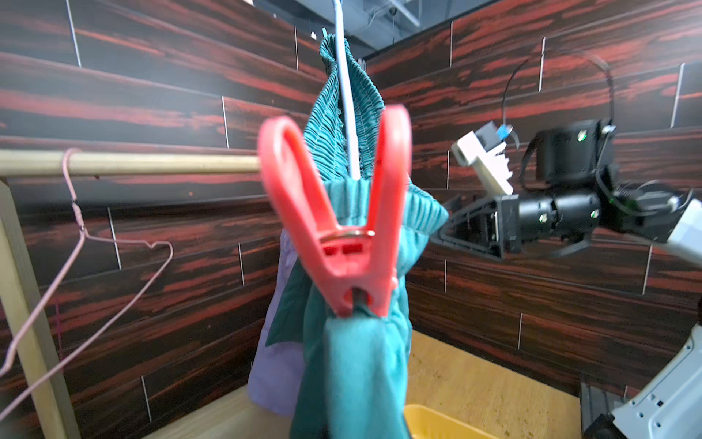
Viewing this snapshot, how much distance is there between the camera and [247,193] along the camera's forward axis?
65.1cm

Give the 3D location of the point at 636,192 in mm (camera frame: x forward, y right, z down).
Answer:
(263, 297, -31)

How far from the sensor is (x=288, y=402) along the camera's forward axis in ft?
0.216

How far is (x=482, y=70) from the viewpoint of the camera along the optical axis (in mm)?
669

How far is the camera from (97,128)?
431 millimetres

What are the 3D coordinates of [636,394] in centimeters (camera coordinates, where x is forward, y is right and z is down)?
(37.3, 42.3, 24.6)

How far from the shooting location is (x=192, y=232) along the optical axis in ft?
1.847

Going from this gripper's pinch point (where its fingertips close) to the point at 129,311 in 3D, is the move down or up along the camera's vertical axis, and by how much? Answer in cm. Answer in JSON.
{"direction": "down", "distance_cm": 11.7}

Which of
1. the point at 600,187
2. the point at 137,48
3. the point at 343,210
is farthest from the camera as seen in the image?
the point at 137,48

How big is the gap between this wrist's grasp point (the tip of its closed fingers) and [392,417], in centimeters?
3.2

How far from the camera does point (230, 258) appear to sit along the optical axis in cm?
63.2

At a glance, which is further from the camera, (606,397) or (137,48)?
(606,397)

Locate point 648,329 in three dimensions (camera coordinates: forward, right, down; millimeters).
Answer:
(543, 640, 222)

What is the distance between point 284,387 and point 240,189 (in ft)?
1.482

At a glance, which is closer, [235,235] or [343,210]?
[343,210]

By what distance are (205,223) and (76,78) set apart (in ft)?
0.998

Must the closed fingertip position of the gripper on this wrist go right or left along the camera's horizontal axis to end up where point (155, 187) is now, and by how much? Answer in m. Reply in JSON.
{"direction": "left", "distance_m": 0.422}

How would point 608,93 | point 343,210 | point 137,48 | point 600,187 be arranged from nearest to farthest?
1. point 343,210
2. point 600,187
3. point 137,48
4. point 608,93

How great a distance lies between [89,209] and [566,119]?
999 millimetres

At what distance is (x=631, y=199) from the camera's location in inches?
10.29

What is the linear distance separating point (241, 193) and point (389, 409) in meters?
0.663

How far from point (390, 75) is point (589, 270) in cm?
77.9

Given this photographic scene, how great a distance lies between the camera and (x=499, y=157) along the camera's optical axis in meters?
0.324

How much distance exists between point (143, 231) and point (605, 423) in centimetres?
87.5

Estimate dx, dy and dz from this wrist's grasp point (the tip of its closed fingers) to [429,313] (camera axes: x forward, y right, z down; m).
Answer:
(0.800, 0.253, 0.259)

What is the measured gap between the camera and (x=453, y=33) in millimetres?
703
